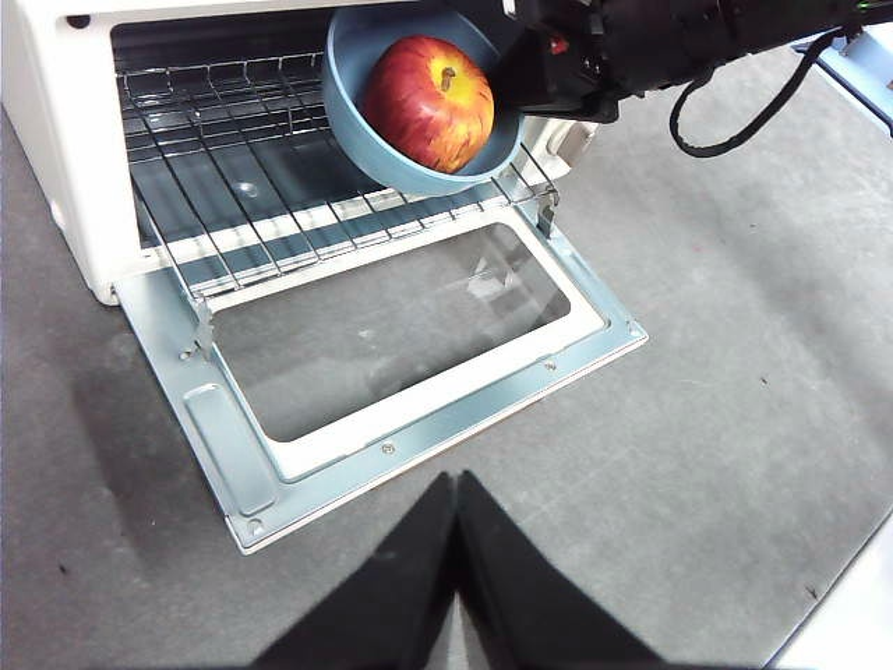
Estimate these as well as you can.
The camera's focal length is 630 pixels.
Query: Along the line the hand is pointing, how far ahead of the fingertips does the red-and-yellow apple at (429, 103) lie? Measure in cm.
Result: 26.0cm.
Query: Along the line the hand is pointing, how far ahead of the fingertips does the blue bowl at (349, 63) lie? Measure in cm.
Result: 28.1cm.
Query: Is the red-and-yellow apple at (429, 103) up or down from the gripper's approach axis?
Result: Up.
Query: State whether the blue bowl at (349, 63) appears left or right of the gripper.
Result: Left.
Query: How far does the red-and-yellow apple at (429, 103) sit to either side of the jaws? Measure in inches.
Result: 0.6in left.
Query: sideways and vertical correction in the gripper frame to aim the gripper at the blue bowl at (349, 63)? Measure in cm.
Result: 6.1cm left / 8.9cm up.
